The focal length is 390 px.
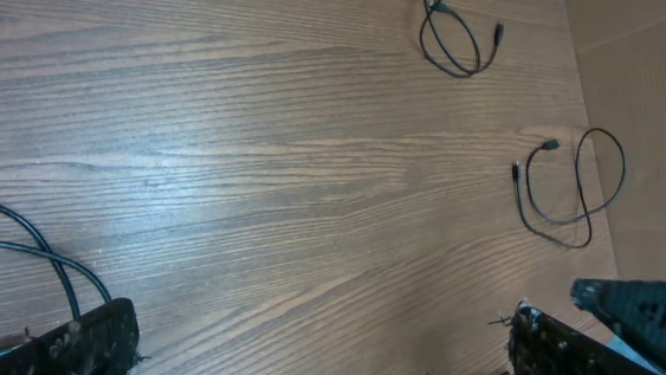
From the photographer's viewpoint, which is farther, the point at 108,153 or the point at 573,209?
the point at 573,209

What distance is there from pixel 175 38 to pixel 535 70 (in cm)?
64.7

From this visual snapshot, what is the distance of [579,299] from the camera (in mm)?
293

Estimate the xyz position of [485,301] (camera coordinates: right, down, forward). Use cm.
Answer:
(22.8, 17.0, 57.6)

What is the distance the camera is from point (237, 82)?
1.349ft

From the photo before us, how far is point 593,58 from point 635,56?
2.92 inches

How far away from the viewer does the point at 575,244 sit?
0.729m

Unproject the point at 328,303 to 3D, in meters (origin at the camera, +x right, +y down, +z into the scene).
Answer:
(-0.006, 0.132, 0.437)

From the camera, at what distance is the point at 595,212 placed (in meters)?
0.786

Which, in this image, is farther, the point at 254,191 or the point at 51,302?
the point at 254,191

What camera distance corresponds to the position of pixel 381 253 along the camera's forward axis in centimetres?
48.5

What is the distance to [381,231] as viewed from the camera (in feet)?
1.604

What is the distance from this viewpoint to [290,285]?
41.5cm

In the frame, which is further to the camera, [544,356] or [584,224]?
[584,224]

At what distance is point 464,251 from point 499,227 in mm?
95

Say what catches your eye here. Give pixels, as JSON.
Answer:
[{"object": "edge-side cord", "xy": [564, 244]}]

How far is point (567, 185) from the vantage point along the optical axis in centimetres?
74.0

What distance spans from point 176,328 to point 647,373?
0.362 metres
